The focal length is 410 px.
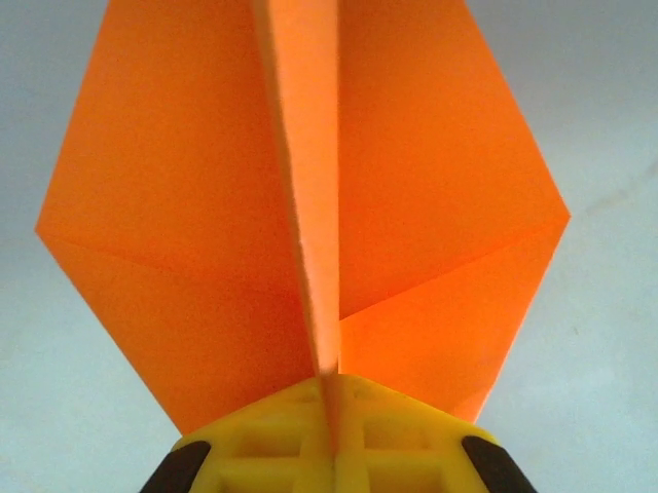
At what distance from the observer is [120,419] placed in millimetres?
140

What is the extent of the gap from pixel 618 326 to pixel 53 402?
193mm

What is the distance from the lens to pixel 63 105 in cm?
13.7

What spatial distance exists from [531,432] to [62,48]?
203mm

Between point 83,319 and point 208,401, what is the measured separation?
8.6 cm

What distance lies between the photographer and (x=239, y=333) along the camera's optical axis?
3.19 inches

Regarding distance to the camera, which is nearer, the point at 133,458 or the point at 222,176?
the point at 222,176

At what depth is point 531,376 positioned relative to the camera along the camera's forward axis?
13.1cm

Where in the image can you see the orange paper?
[185, 206]

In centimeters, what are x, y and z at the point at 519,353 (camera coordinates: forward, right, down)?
(13.1, 6.2, 3.5)

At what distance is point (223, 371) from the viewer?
0.263 feet

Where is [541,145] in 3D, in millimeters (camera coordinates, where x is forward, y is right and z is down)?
(128, 67, -32)

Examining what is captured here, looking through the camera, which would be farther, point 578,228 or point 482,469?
point 578,228

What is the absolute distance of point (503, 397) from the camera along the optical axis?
5.17 inches

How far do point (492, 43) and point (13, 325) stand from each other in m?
0.188

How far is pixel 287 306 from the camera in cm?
8.4

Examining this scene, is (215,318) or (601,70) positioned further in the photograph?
(601,70)

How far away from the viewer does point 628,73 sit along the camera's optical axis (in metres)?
0.125
